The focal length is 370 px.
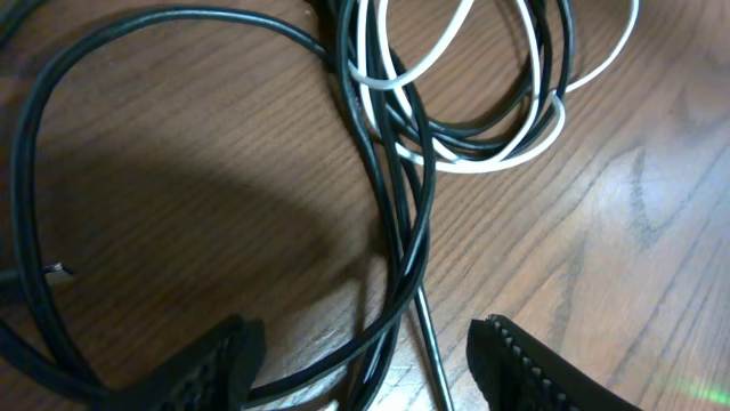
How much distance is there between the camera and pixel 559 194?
0.626 feet

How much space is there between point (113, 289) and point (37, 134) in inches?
1.91

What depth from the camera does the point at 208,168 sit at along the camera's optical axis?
4.85 inches

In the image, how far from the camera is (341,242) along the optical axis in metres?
0.14

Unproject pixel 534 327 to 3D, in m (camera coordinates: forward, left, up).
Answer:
(0.169, -0.076, -0.055)

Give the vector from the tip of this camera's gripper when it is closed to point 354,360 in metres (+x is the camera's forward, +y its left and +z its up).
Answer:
(0.036, 0.004, -0.021)

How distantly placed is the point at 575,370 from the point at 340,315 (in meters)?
0.08

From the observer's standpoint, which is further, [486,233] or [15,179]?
[486,233]

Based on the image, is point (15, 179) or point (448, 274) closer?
point (15, 179)

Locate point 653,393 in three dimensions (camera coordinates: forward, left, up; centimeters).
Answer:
(19.4, -15.1, -9.9)

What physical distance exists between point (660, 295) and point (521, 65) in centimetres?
15.4

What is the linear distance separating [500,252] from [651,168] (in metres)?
0.14

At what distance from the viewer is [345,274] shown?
0.447ft

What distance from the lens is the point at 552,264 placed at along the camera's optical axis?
180 millimetres

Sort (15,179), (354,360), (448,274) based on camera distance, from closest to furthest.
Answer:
(15,179) < (354,360) < (448,274)

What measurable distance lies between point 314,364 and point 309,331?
0.01 m

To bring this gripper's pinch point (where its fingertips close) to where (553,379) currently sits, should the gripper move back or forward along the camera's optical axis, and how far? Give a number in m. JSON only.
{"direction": "back", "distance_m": 0.033}

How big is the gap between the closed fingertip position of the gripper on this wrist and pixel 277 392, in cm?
3.9

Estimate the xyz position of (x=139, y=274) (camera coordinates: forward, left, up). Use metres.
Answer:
(0.110, 0.068, -0.020)

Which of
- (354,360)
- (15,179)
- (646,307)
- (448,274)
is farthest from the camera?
(646,307)

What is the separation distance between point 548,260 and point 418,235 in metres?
0.09

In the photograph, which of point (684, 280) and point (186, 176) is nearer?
point (186, 176)

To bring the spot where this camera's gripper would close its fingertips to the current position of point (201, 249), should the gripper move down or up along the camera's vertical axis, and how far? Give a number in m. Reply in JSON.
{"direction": "up", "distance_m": 0.020}

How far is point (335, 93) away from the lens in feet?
0.48

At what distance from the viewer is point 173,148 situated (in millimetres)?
120

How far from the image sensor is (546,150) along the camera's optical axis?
19.3 centimetres

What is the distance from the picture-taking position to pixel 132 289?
0.357 feet
